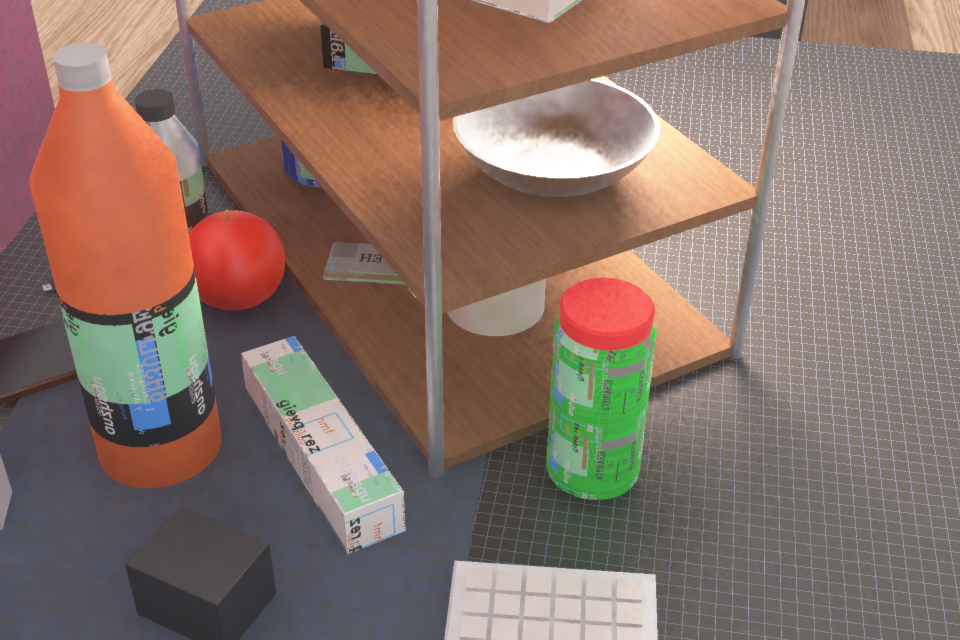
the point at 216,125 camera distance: 50.6 in
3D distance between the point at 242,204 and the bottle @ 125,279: 15.1 in
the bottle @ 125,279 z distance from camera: 30.6 in
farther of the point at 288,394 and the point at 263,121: the point at 263,121
